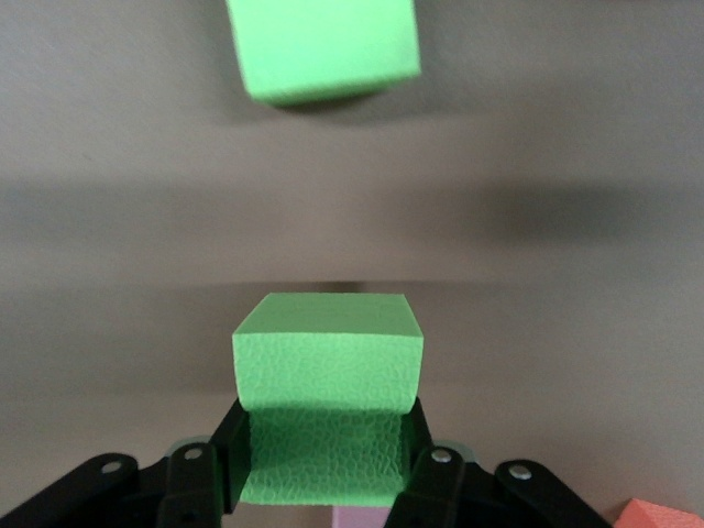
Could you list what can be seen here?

Foam blocks, black gripper fingers, grey surface

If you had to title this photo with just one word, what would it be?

Grasp

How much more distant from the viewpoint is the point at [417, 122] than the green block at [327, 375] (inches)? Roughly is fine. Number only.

3

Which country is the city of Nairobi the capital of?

Kenya

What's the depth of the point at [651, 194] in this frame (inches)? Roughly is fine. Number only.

9

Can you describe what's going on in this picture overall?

A black gripper reaches in from the bottom with its two fingers on either side of a bright green foam block. Another green block sits near the top edge on a plain greyish surface. Bits of a purple-pink block and a reddish-orange one peek in along the bottom.

